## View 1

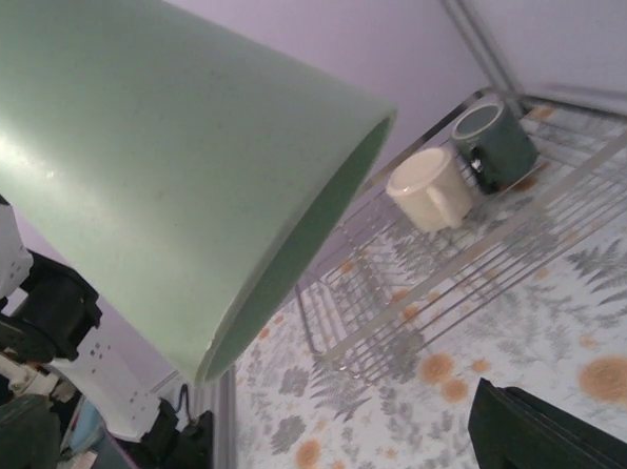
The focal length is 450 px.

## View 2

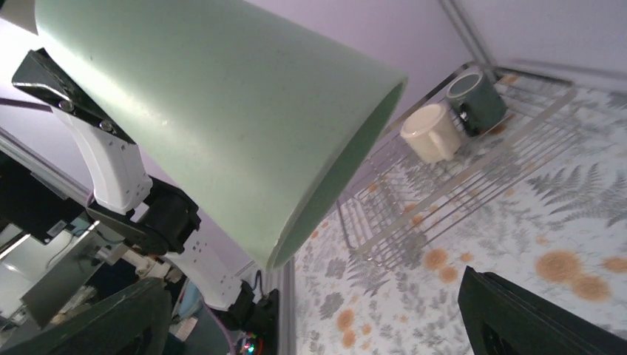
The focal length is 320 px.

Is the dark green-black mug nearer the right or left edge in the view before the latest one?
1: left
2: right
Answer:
2
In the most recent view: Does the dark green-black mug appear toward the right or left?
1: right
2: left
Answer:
1
